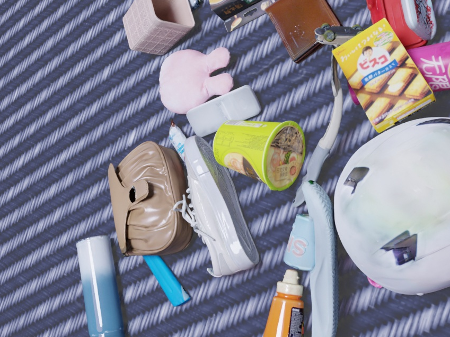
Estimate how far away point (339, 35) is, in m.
0.74
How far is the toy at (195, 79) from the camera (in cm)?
89.3
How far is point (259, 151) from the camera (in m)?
0.73
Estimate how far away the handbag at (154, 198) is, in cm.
87.1
